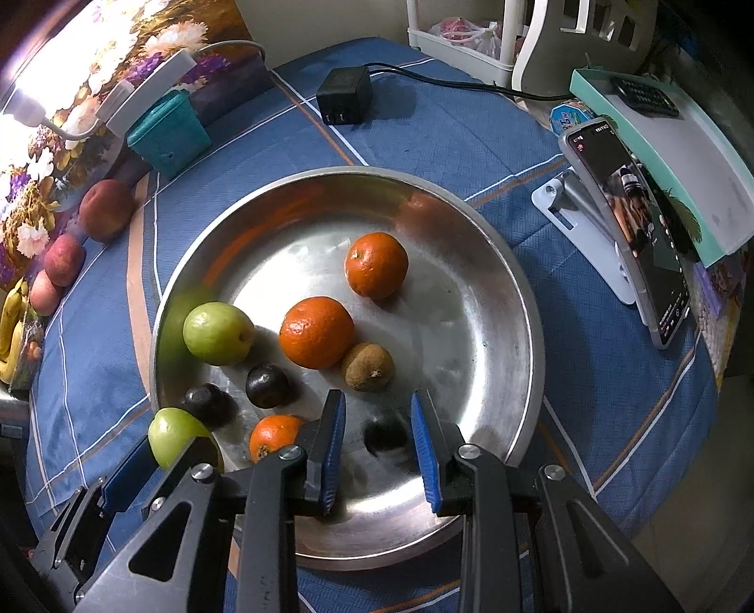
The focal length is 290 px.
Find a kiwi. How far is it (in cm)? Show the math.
Pixel: (369, 367)
Opposite edges: (341, 367), (394, 367)
Apparent size = 394 - 341 = 53 px
Physical size ≈ 2.7 cm
Depth = focal length * physical size / apparent size = 290 * 2.7 / 53 = 14.8 cm
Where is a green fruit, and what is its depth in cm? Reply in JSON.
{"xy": [217, 333], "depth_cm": 14.3}
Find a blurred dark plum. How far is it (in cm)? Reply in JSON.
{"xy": [385, 435], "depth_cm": 15.3}
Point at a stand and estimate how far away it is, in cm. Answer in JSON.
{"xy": [587, 237], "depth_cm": 16.5}
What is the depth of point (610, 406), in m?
0.14
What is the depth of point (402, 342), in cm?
16.6
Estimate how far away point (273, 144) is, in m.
0.23
